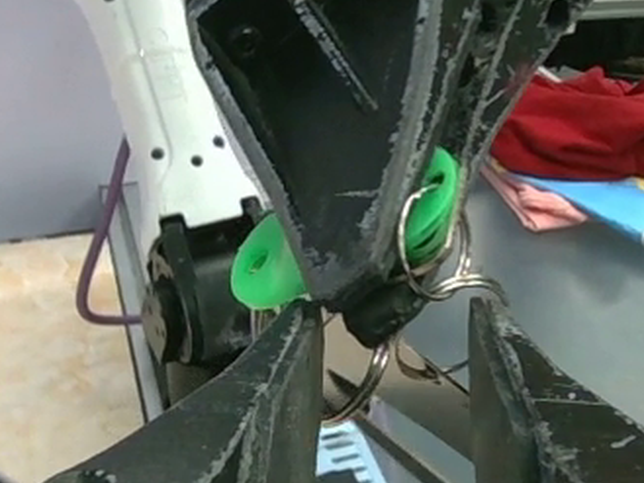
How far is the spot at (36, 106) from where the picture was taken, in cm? 73.4 centimeters.
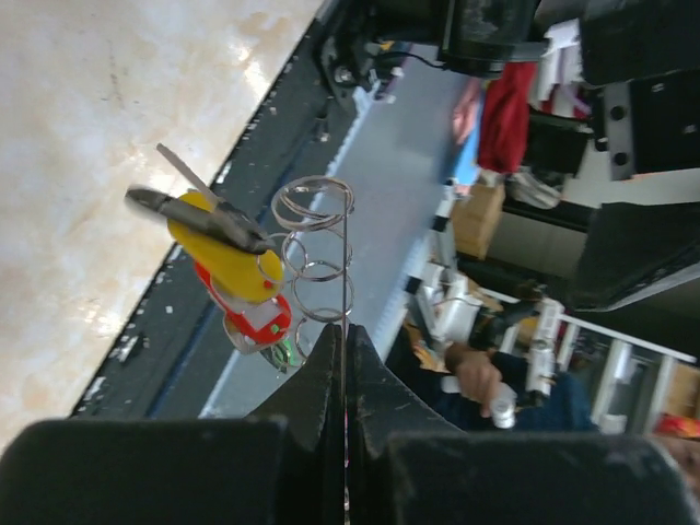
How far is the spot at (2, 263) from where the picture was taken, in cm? 20.8 centimeters.
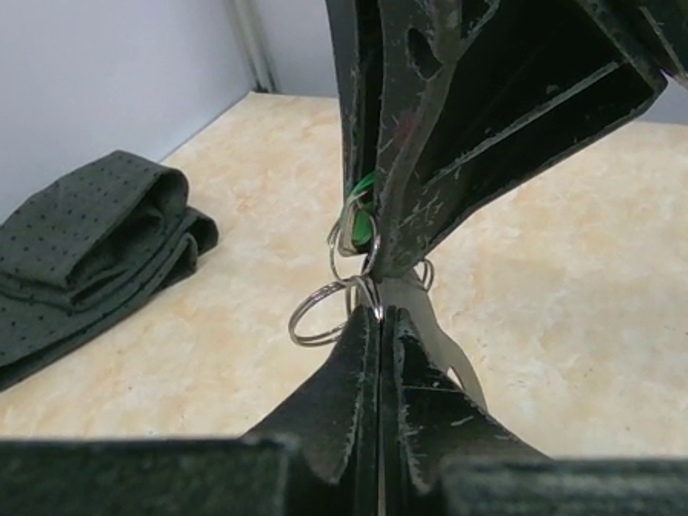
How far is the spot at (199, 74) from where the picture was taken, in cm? 89.3 centimeters.
